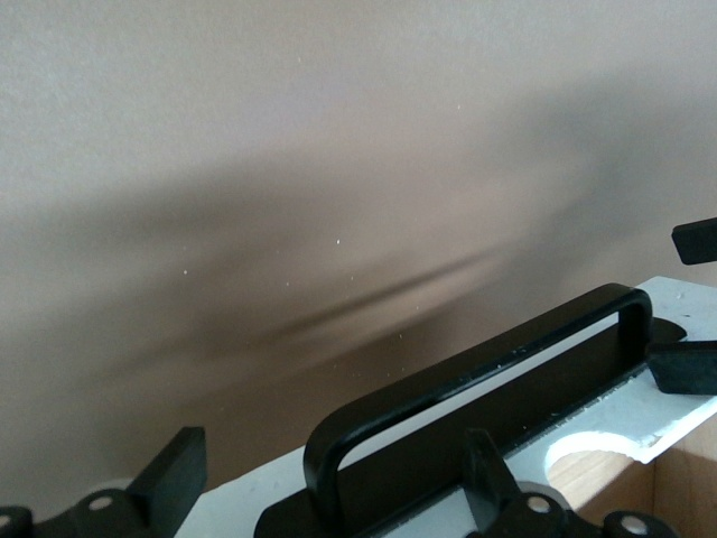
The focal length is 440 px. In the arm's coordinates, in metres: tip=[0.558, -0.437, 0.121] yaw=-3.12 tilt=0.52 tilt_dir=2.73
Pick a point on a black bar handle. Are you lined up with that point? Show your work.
Black bar handle: pixel (376, 411)
Going straight down, the gripper lands at: (252, 322)
Error right in the picture ≈ 0.008 m
Error up in the picture ≈ 0.019 m (as if seen from straight overhead; perspective puts the point's pixel below the landing spot)
Picture right, in the arm's axes = (cos(yaw), sin(yaw)) = (cos(-3.12), sin(-3.12)) = (-1.000, -0.022)
Picture up, in the arm's axes = (-sin(yaw), cos(yaw)) = (0.022, -1.000)
Move = error right · picture right + error up · picture up = 0.008 · (-1.000, -0.022) + 0.019 · (0.022, -1.000) = (-0.008, -0.019) m
New position = tip + move = (0.558, -0.437) + (-0.008, -0.019) = (0.550, -0.456) m
Distance to move = √((-0.008)² + (-0.019)²) = 0.021 m
Lined up (within 0.02 m)? 0.021 ≥ 0.02, so no
